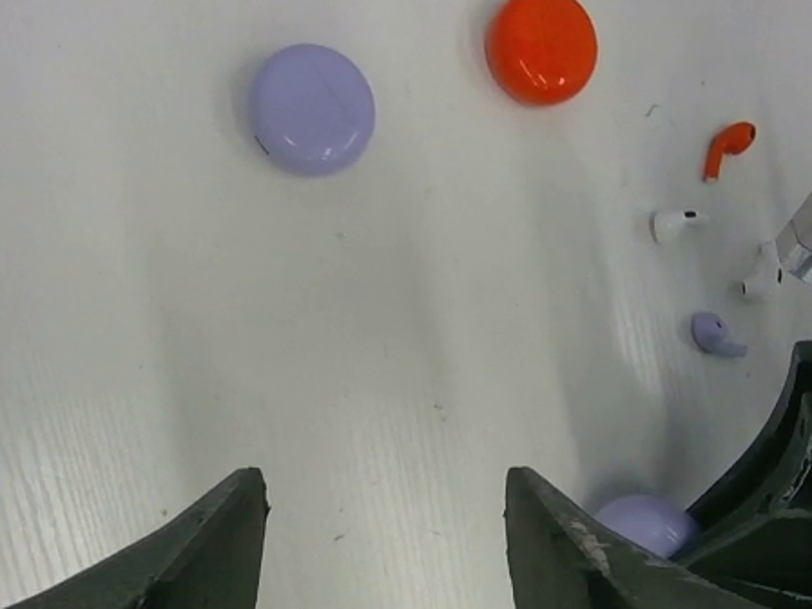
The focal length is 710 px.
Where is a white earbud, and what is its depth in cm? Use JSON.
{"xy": [678, 225], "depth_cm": 32.4}
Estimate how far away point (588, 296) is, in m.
0.32
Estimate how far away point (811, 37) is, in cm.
36.4
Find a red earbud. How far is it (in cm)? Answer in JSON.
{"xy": [727, 147], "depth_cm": 34.0}
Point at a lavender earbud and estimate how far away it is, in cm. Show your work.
Location: (718, 338)
Edge pixels: (692, 314), (731, 357)
Size in the image = sqrt((731 - 692)**2 + (357 - 314)**2) = 58 px
True size ~ 2.9 cm
Depth = focal length * true size / size in the image = 710 * 2.9 / 58 = 35.5 cm
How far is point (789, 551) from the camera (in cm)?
25.2
